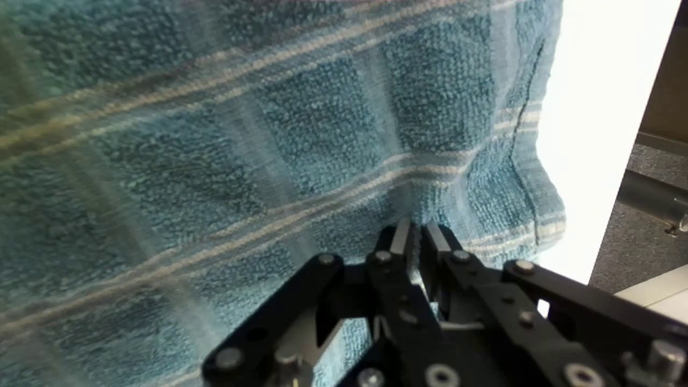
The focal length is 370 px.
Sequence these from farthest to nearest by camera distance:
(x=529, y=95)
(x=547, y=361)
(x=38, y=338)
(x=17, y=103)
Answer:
(x=529, y=95) → (x=38, y=338) → (x=17, y=103) → (x=547, y=361)

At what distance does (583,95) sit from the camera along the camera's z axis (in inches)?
6.92

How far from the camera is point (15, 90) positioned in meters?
0.097

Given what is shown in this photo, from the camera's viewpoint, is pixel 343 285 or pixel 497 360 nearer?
pixel 497 360

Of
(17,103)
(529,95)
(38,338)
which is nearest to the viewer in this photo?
(17,103)

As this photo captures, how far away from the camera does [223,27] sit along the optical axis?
10.8cm

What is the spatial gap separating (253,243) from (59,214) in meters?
0.061

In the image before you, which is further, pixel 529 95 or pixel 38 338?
pixel 529 95

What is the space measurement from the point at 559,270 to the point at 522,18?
0.529ft

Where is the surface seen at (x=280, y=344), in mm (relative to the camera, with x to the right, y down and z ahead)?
(-14, 37, 89)

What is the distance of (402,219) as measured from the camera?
0.161 meters

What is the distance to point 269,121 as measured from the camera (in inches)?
4.86

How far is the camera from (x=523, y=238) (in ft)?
0.612

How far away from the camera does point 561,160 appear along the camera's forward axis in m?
0.189

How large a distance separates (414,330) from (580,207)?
0.582 feet

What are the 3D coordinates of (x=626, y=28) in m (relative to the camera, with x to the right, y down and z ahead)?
(0.131, -0.075, 0.168)

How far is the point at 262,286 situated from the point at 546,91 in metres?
0.152

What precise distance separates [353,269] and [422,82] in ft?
0.237

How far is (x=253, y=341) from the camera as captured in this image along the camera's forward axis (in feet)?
0.302

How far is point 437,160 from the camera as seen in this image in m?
0.152

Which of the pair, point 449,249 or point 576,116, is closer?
point 449,249

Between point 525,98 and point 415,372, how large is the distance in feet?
0.452

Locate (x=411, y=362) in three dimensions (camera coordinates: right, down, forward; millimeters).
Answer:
(15, 34, 73)
